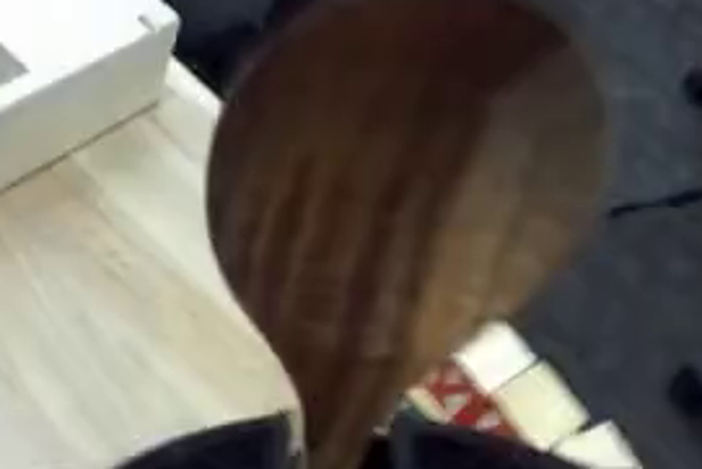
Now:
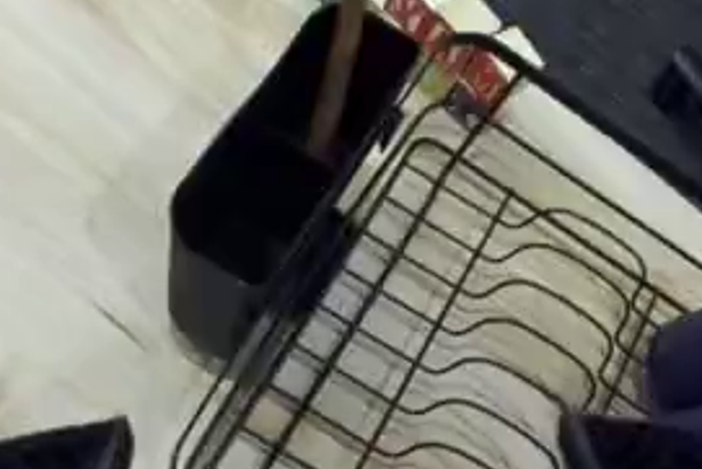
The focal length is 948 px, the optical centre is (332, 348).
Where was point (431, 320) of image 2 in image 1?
out of view
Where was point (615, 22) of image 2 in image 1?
[628, 312]
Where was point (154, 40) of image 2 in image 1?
[64, 399]
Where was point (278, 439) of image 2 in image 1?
out of view
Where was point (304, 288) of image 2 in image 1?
out of view
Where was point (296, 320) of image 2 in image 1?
out of view
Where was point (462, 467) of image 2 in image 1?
out of view
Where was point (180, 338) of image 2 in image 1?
out of view
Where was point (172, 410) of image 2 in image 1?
out of view
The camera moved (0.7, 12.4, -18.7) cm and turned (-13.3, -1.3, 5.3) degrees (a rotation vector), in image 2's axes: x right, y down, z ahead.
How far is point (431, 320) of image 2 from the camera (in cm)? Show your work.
In image 1: out of view, so can't triangulate
Depth ≈ 54.3 cm
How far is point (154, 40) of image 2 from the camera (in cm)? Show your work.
In image 1: (64, 399)
Lens distortion: small
With the camera's turn undone = (64, 399) rotated by (13.3, 1.3, -5.3) degrees = (80, 202)
Parallax in y = 202 − 40 = 162 px
Pixels from centre = 202 − 348 = -146 px
Depth = (focal length × move down − pixels from centre × move ahead) / parallax = (948 × 12.4 − (-146) × (-18.7)) / 162 = (11755.2 − 2730.2) / 162 = 9025 / 162 = 55.7 cm
